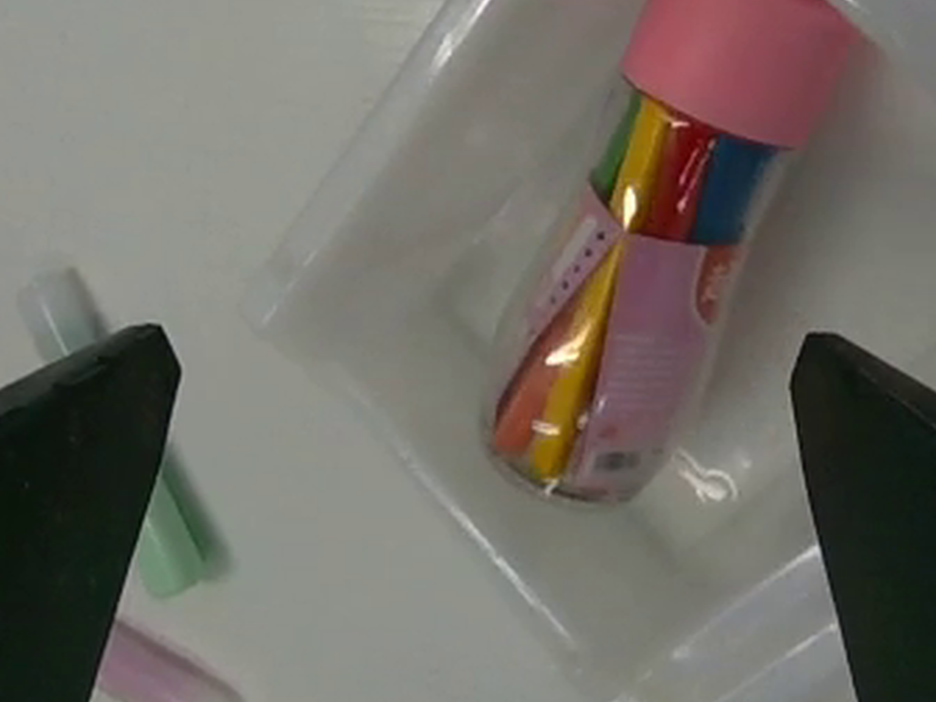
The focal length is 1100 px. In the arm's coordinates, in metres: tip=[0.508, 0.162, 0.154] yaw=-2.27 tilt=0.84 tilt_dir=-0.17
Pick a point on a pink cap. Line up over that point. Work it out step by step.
Pink cap: at (734, 43)
Spot straight below the gripper: (715, 240)
Offset right in the picture ≈ 0.005 m
Offset up in the picture ≈ 0.041 m
Picture right, in the arm's axes = (cos(yaw), sin(yaw)) = (cos(-2.27), sin(-2.27)) = (-0.644, -0.765)
Picture up, in the arm's axes = (-sin(yaw), cos(yaw)) = (0.765, -0.644)
Move = offset right × picture right + offset up × picture up = 0.005 × (-0.644, -0.765) + 0.041 × (0.765, -0.644) = (0.028, -0.030) m
New position = tip + move = (0.508, 0.162) + (0.028, -0.030) = (0.536, 0.132) m
Distance to move = √(0.028² + (-0.030)²) = 0.041 m
Lined up already (within 0.02 m)? 0.041 ≥ 0.02, so no
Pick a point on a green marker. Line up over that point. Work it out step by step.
Green marker: at (176, 544)
Spot straight below the gripper: (715, 240)
Offset right in the picture ≈ -0.201 m
Offset up in the picture ≈ -0.134 m
Picture right, in the arm's axes = (cos(yaw), sin(yaw)) = (cos(-2.27), sin(-2.27)) = (-0.644, -0.765)
Picture up, in the arm's axes = (-sin(yaw), cos(yaw)) = (0.765, -0.644)
Move = offset right × picture right + offset up × picture up = -0.201 × (-0.644, -0.765) + (-0.134) × (0.765, -0.644) = (0.027, 0.240) m
New position = tip + move = (0.508, 0.162) + (0.027, 0.240) = (0.535, 0.402) m
Distance to move = √(0.027² + 0.240²) = 0.242 m
Lined up already (within 0.02 m)? 0.242 ≥ 0.02, so no
